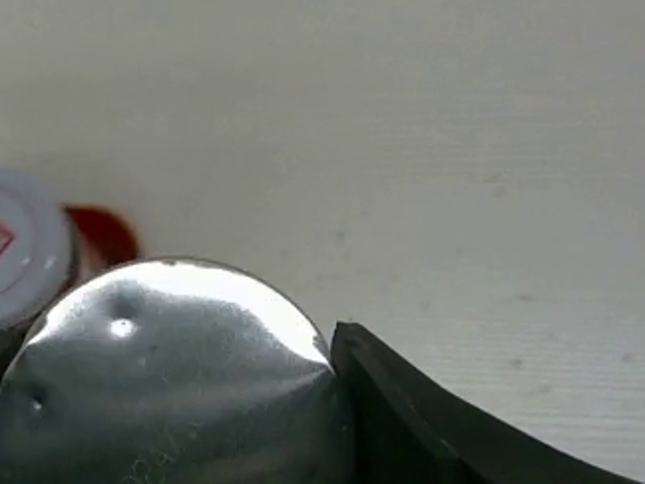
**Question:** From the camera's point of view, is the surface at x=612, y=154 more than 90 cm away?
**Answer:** No

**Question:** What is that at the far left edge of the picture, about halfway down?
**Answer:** It's a round white lid with a bit of a red marking on it.

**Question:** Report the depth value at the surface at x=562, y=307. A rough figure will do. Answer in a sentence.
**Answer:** The surface at x=562, y=307 sits about 36 cm away.

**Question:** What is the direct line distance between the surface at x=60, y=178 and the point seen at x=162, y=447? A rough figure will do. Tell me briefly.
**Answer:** Close to 30 cm.

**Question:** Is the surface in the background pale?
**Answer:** Yes, it is.

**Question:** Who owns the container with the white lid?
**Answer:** The photo doesn't show who owns it, so I can't tell.

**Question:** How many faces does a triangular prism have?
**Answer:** A triangular prism has five faces.

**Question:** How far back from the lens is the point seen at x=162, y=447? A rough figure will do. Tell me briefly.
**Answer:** 11 cm from the camera.

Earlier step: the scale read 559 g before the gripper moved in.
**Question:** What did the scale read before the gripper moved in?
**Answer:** 559 g

